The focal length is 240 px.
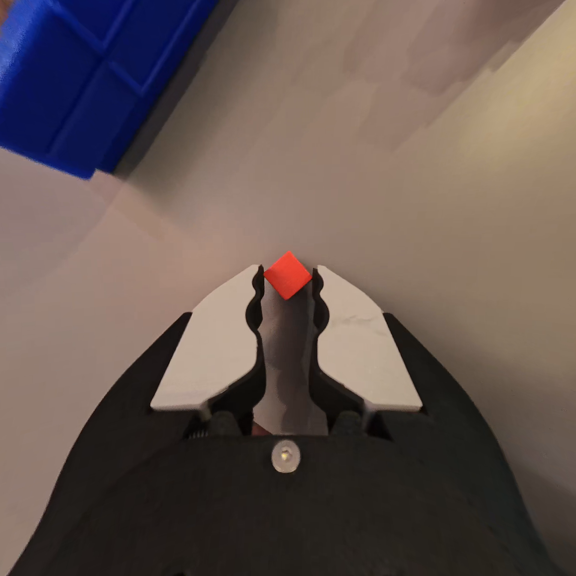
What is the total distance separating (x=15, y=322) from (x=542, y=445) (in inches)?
14.82

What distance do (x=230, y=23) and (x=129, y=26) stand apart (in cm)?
7.7

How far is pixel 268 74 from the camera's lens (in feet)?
0.533

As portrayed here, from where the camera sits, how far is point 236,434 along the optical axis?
55 millimetres

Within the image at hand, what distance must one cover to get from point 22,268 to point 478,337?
33.5cm

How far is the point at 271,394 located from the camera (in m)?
0.162

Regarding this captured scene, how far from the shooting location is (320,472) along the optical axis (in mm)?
47

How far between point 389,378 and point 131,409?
0.226ft

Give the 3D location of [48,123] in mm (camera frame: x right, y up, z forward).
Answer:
(-122, 83, 123)

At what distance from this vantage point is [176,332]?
0.083 metres

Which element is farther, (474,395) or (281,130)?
(281,130)

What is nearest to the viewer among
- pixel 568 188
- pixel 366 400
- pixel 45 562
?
pixel 45 562

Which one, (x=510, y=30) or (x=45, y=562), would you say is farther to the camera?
(x=510, y=30)

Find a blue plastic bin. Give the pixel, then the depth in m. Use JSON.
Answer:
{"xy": [71, 80], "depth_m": 0.120}

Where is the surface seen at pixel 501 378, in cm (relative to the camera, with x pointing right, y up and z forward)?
(12.3, -5.2, 13.9)

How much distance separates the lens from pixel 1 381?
0.200 meters

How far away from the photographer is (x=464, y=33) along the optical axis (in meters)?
0.142

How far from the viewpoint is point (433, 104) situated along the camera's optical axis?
0.145 meters
